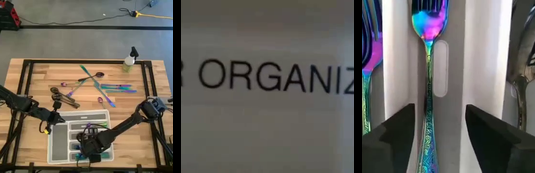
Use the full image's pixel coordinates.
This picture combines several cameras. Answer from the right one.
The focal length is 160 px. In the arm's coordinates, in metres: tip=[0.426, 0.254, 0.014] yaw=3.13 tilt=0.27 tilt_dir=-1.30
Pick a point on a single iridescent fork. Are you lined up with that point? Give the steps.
Single iridescent fork: at (428, 70)
Where the gripper would land: (442, 107)
Gap right in the picture ≈ -0.010 m
Gap up in the picture ≈ 0.028 m
Picture right, in the arm's axes = (cos(yaw), sin(yaw)) = (cos(3.13), sin(3.13)) = (-1.000, 0.012)
Picture up, in the arm's axes = (-sin(yaw), cos(yaw)) = (-0.012, -1.000)
Move = gap right × picture right + gap up × picture up = -0.010 × (-1.000, 0.012) + 0.028 × (-0.012, -1.000) = (0.010, -0.028) m
New position = tip + move = (0.426, 0.254) + (0.010, -0.028) = (0.436, 0.226) m
Length of the move = √(0.010² + (-0.028)²) = 0.030 m
Lined up (within 0.02 m)? 0.030 ≥ 0.02, so no
